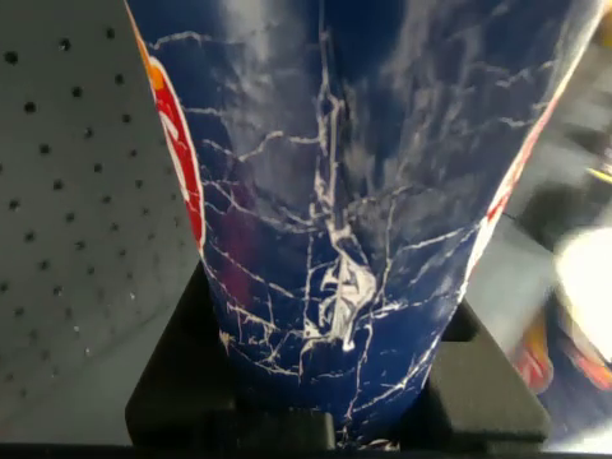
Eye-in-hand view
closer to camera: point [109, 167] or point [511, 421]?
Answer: point [511, 421]
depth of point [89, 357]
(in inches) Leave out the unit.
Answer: 12
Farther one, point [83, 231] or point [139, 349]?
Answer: point [139, 349]
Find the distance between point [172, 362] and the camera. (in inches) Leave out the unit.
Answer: 3
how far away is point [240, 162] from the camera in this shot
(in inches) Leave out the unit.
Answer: 2
